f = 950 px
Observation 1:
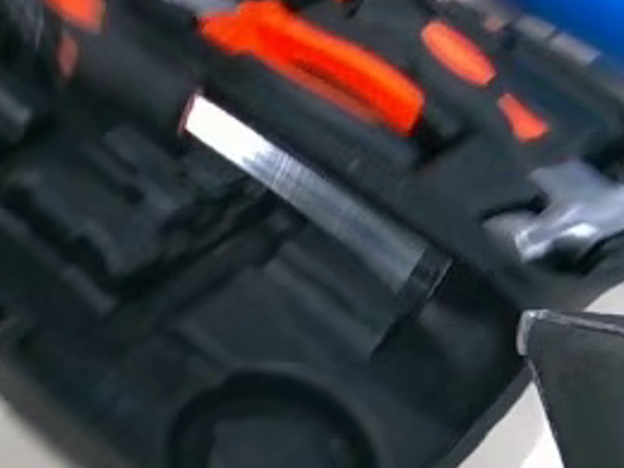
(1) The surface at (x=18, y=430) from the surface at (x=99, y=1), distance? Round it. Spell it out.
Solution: Sixteen centimetres
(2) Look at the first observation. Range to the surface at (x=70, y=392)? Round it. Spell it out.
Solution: Twenty-three centimetres
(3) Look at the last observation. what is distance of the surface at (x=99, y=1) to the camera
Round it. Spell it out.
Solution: Thirty-two centimetres
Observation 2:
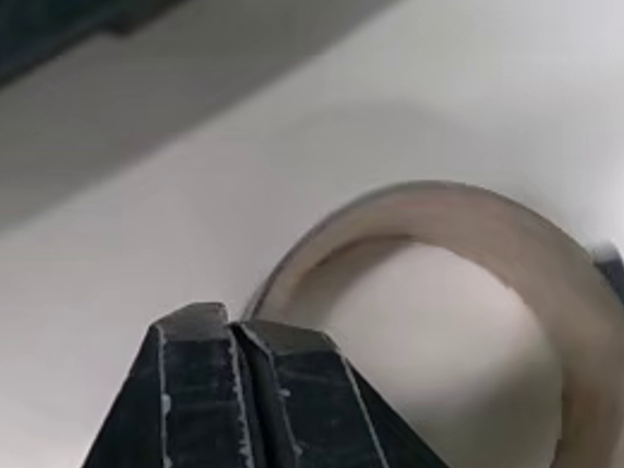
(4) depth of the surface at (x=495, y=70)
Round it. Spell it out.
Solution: Fourteen centimetres
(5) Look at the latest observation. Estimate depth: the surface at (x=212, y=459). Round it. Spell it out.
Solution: Seven centimetres
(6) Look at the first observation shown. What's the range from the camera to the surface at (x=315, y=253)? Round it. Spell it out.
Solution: Thirty centimetres
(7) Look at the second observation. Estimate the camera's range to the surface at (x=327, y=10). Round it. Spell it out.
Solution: Thirteen centimetres
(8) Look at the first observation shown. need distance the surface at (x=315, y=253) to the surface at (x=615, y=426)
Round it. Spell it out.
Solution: Twenty-one centimetres
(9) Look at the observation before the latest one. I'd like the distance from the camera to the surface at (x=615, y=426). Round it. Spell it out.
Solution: Nine centimetres
